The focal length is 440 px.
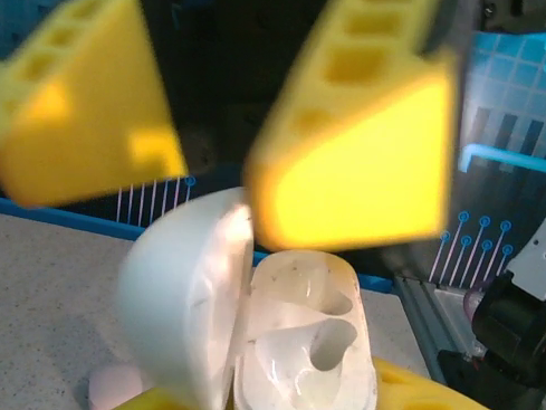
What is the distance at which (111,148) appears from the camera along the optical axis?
118 millimetres

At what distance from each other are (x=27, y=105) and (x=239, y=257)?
6.1 centimetres

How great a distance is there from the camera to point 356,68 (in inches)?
3.00

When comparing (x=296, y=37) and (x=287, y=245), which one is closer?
(x=287, y=245)

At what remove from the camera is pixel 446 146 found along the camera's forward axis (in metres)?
0.07

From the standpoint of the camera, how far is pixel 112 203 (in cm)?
73.4

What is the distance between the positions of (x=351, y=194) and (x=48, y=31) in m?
0.10

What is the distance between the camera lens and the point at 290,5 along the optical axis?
12.6 cm

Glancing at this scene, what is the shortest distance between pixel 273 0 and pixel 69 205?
70.4 centimetres

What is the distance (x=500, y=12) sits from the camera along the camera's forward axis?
0.631 feet

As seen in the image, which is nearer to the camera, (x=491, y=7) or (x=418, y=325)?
(x=491, y=7)

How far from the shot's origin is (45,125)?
9.9cm

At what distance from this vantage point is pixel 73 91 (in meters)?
0.11

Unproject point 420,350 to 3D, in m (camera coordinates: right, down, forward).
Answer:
(0.185, 0.183, 0.528)

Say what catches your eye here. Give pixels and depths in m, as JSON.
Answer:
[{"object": "white plastic charging case", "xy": [303, 372], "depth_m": 0.057}]

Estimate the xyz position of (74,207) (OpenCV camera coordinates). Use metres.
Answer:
(-0.331, 0.005, 0.742)

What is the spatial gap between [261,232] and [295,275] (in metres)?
0.01

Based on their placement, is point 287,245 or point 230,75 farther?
point 230,75
